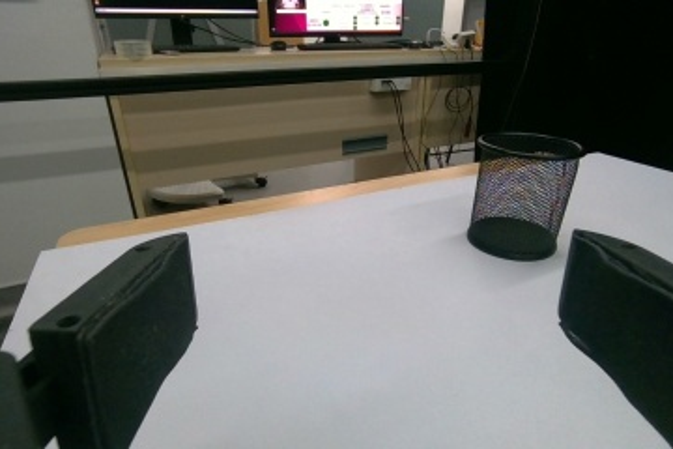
Prompt: Roughly how long would you say the cup is?
Response: close to 125 mm

Prompt: What's the depth to the cup?
Response: Roughly 343 mm.

